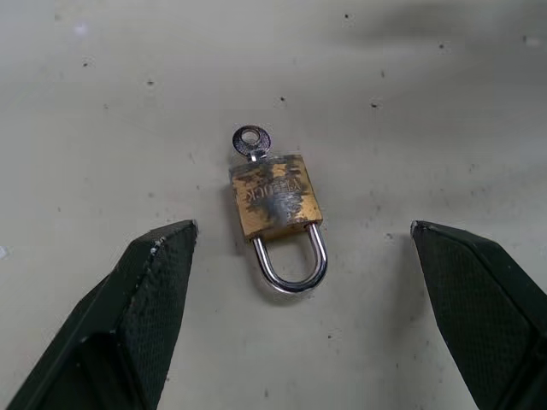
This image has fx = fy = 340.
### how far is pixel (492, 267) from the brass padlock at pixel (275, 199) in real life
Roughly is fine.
6 cm

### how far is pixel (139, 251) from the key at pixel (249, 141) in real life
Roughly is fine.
6 cm

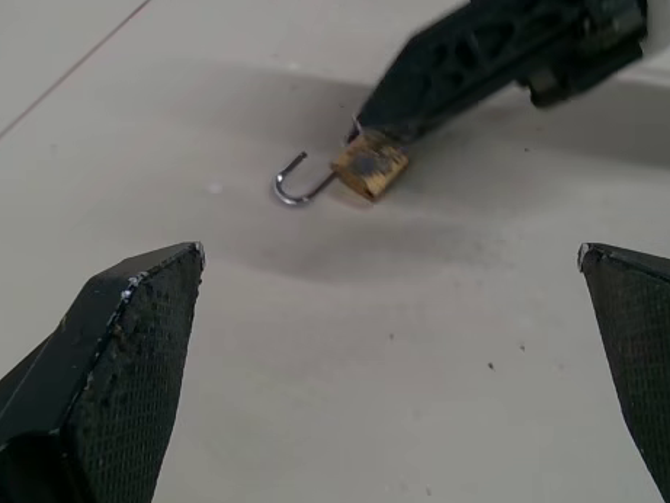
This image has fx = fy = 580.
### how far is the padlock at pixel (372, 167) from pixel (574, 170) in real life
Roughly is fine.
8 cm

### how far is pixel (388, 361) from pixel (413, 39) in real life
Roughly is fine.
10 cm

